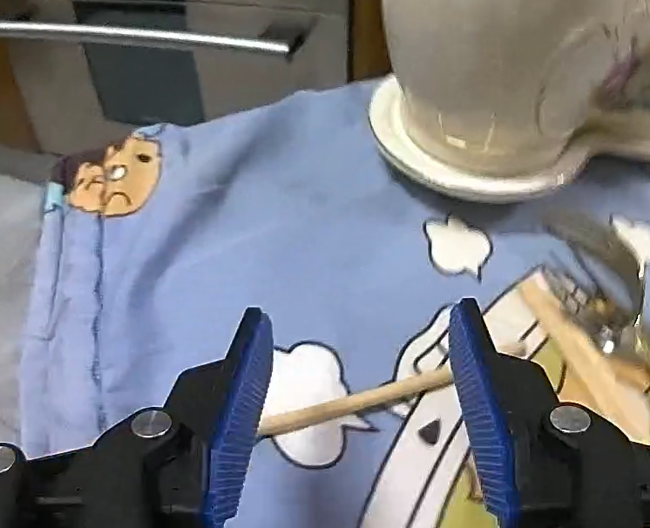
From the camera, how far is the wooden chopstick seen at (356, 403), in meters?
0.167m.
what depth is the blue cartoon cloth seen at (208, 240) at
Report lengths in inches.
8.0in.
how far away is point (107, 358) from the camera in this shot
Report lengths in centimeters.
Its depth is about 17.1cm.
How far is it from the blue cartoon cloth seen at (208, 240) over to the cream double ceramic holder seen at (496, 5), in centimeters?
Approximately 13.3cm.
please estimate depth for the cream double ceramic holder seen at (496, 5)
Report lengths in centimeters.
Roughly 14.1cm.
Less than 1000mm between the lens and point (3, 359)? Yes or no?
Yes
